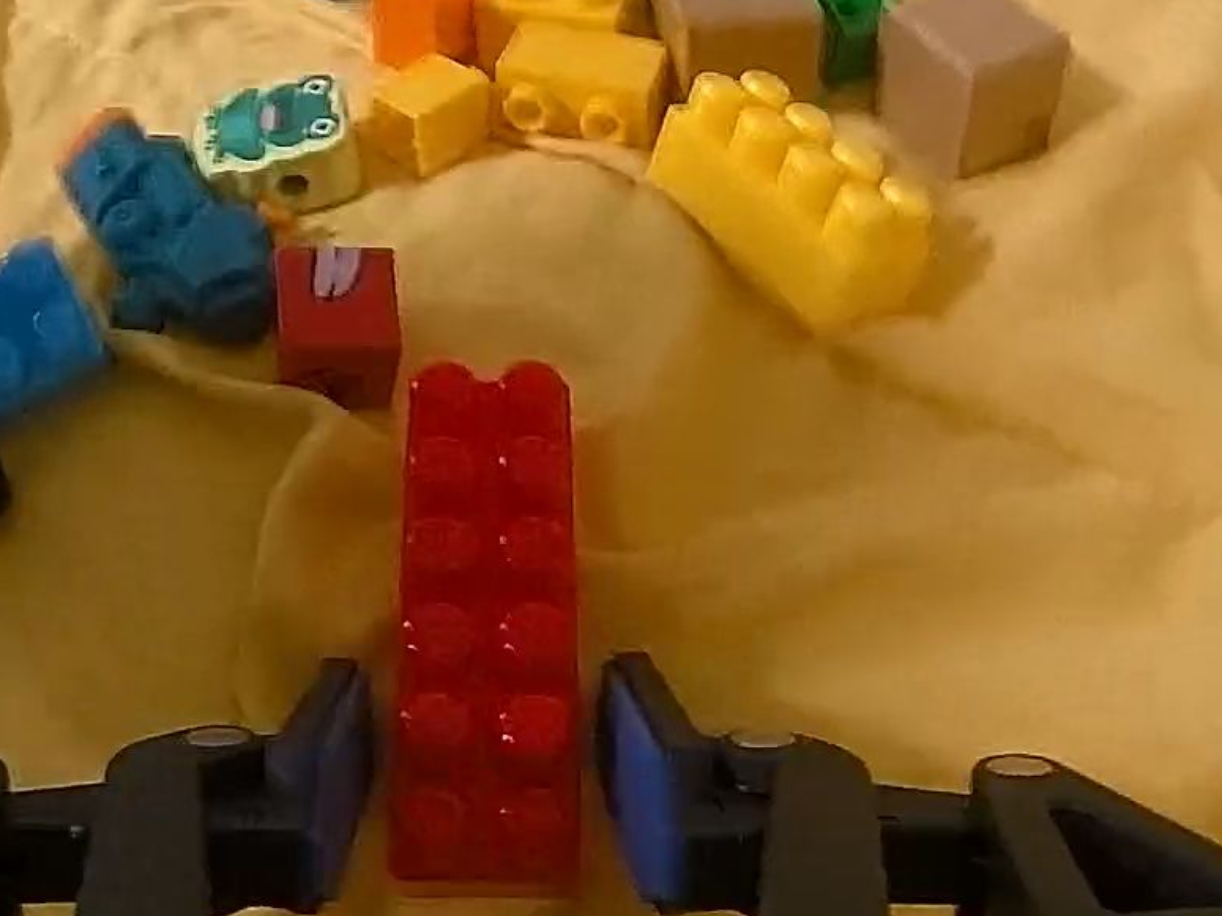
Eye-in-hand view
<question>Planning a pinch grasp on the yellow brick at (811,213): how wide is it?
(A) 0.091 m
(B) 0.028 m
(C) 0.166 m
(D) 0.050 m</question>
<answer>B</answer>
